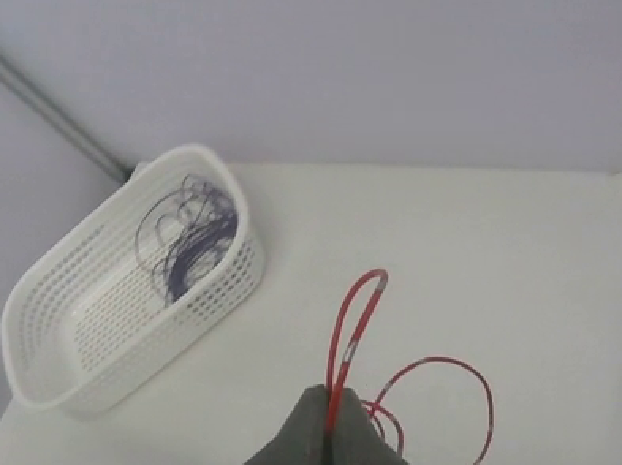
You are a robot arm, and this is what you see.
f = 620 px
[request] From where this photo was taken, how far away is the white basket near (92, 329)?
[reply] Close to 850 millimeters.
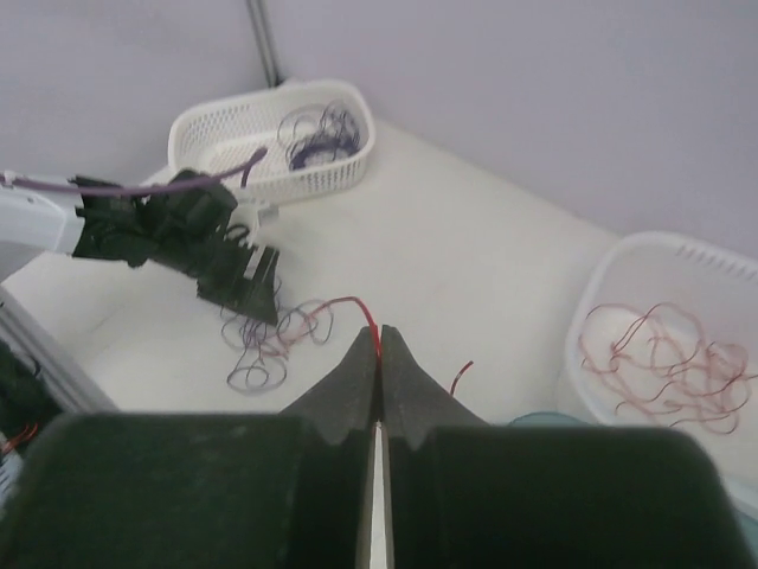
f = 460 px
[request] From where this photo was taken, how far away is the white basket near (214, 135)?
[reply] Close to 901 millimeters.
